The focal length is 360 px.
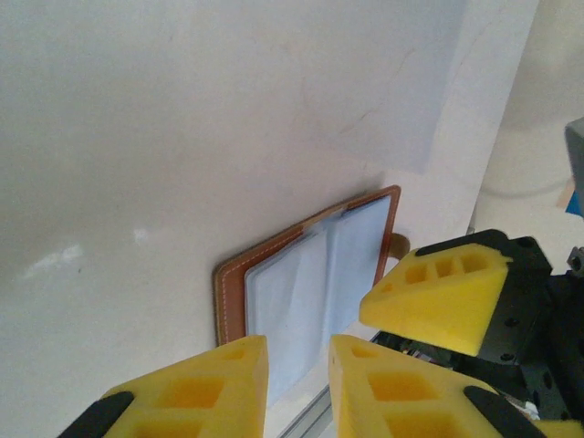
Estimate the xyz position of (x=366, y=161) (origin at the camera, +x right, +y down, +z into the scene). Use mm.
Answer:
(47, -36, 230)

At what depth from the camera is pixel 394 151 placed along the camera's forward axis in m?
0.260

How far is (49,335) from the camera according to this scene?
0.104m

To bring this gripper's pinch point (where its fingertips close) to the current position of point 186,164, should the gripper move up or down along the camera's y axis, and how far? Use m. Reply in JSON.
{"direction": "up", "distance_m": 0.053}

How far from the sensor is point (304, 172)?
18.0 centimetres

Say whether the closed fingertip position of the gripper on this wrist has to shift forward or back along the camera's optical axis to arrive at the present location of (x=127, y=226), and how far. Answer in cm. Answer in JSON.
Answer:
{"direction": "forward", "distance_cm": 1.9}

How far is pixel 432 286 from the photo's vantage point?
0.501 ft

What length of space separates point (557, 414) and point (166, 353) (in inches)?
6.19

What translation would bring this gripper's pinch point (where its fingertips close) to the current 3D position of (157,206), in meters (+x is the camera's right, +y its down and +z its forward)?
(-0.046, -0.039, 0.026)

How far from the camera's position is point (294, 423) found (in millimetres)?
281

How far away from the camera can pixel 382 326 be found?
16.7 cm

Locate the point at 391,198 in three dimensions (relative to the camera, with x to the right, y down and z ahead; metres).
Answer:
(0.070, -0.014, 0.254)

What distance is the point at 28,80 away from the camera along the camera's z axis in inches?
3.21

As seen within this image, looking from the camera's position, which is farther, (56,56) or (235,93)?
(235,93)

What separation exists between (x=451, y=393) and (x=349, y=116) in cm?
16.0

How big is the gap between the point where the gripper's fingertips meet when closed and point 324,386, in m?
0.242

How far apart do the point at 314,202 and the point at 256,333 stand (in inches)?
2.92

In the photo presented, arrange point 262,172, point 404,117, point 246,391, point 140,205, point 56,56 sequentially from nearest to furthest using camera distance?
point 246,391
point 56,56
point 140,205
point 262,172
point 404,117

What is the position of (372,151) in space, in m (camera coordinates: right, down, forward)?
(0.052, -0.044, 0.233)

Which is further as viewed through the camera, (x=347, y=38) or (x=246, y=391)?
(x=347, y=38)

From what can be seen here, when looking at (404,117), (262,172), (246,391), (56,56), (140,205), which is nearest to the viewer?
(246,391)

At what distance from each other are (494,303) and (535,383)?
0.144 feet

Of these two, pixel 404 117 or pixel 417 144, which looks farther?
pixel 417 144

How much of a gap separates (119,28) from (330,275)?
164 millimetres

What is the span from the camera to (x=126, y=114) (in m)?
0.101

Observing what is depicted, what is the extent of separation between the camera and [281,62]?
143mm

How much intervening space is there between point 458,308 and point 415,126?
0.549ft
